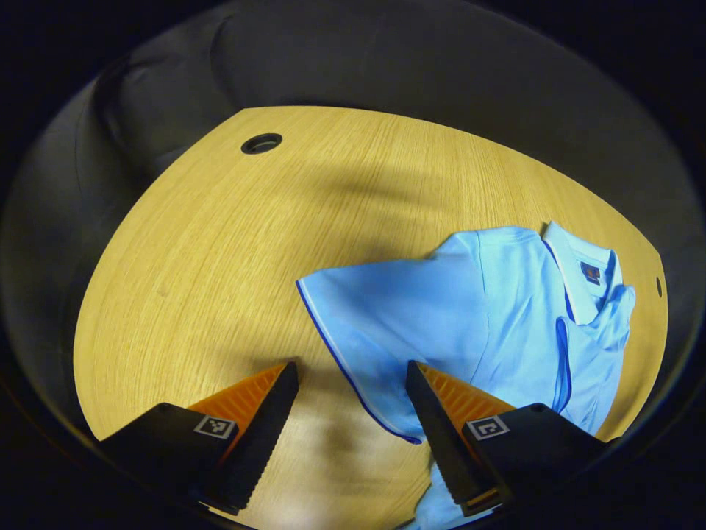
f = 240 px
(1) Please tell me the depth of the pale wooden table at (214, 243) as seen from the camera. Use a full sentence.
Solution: From where the picture was taken, the pale wooden table at (214, 243) is about 192 mm away.
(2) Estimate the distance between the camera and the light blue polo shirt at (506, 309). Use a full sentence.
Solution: The depth of the light blue polo shirt at (506, 309) is 158 mm.
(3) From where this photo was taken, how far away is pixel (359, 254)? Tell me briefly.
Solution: Pixel (359, 254) has a depth from the camera of 188 mm.
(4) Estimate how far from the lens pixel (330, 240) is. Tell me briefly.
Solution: The depth of pixel (330, 240) is 194 mm.
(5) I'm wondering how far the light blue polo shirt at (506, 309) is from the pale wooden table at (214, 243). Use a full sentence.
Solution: The pale wooden table at (214, 243) and the light blue polo shirt at (506, 309) sit about 263 mm from each other.
